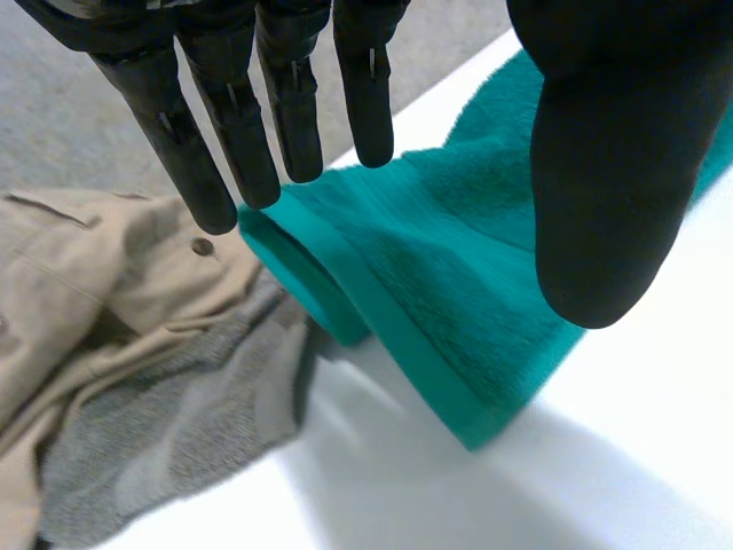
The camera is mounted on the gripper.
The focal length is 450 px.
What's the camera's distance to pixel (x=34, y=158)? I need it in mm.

526 mm

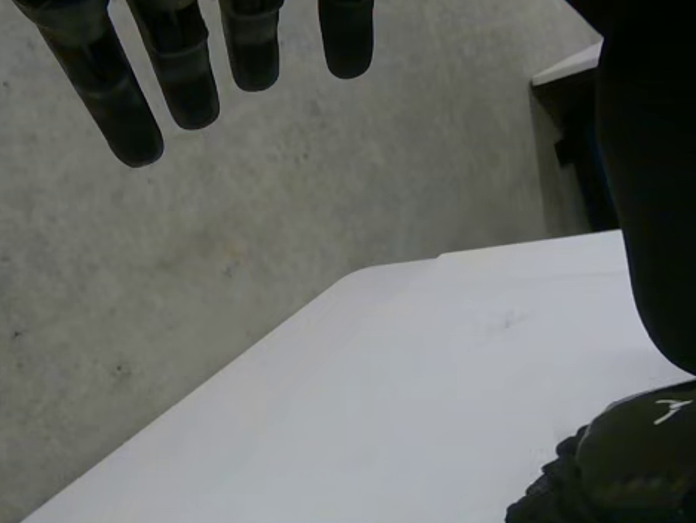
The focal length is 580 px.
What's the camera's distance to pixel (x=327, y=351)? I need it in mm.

695 mm

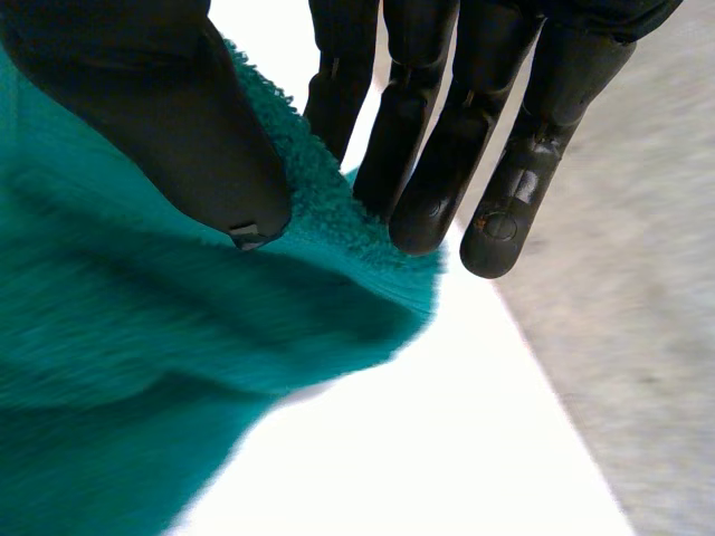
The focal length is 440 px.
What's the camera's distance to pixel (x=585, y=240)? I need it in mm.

521 mm

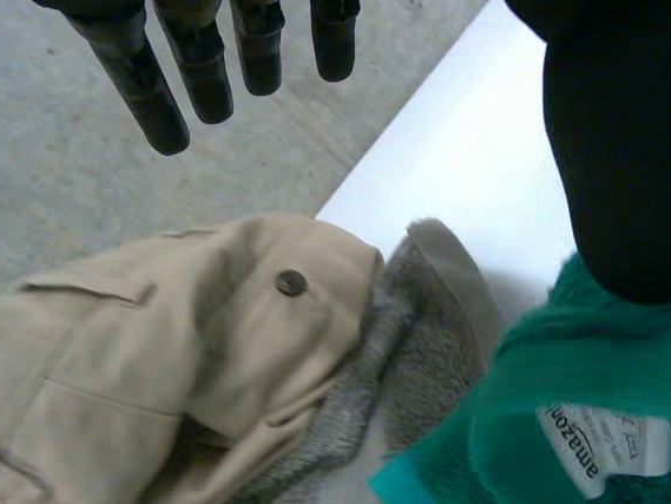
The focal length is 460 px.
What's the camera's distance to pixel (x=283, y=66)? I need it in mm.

545 mm

